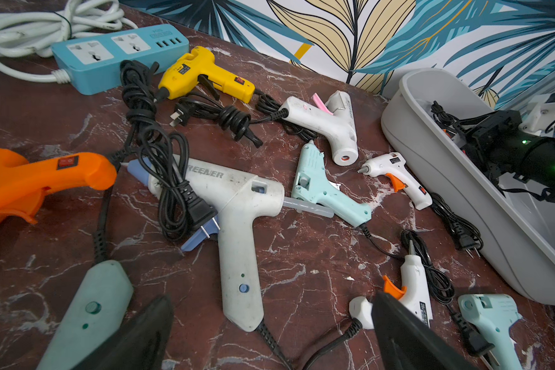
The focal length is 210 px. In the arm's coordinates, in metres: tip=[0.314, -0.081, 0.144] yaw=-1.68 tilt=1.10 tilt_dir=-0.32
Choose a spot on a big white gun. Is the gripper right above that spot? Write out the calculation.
Big white gun: pixel (235, 222)
Going straight down, the gripper lands at: (217, 319)
Error right in the image ~ 0.001 m
Error up in the image ~ 0.078 m
Image right, in the arm's axes = (cos(yaw), sin(yaw)) = (cos(-1.68), sin(-1.68)) = (-0.109, -0.994)
Image up, in the arm's axes = (-sin(yaw), cos(yaw)) = (0.994, -0.109)
Move = error right * image right + error up * image up = 0.001 * (-0.109, -0.994) + 0.078 * (0.994, -0.109) = (0.077, -0.009) m
Target = tip + move = (0.314, -0.081) + (0.077, -0.009) = (0.391, -0.090) m
Distance to move = sqrt(0.077**2 + (-0.009)**2) = 0.078 m
Lined up (within 0.02 m)? 0.078 >= 0.02, so no
